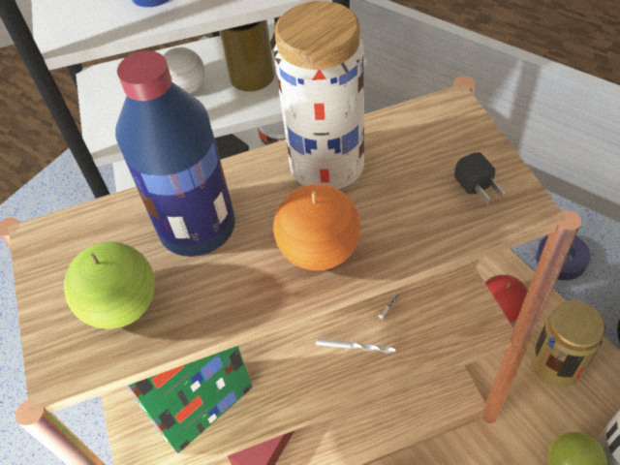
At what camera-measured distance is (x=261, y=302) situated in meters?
0.484

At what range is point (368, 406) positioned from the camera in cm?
84.4

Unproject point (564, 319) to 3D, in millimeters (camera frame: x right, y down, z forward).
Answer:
(295, 101, 781)

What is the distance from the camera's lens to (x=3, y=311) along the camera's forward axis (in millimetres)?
980

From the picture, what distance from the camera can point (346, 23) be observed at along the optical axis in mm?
440

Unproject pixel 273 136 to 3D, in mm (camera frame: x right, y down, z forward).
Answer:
(-58, -155, 1082)

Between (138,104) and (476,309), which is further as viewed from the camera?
(476,309)

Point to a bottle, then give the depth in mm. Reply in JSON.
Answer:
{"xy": [172, 158], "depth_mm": 425}

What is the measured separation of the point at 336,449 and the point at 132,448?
278 millimetres

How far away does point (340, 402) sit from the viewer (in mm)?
643

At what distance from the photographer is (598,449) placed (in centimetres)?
75.2

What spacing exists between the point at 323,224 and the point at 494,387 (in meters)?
0.405

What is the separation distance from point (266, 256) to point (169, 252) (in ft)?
0.249

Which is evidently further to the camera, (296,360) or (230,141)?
(230,141)

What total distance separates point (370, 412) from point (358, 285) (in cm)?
40.1

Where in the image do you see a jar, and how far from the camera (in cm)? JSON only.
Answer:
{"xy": [568, 343], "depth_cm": 76.5}

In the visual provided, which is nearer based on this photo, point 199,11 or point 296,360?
point 296,360

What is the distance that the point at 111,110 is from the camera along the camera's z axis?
94.6 centimetres

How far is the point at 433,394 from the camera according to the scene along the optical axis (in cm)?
84.7
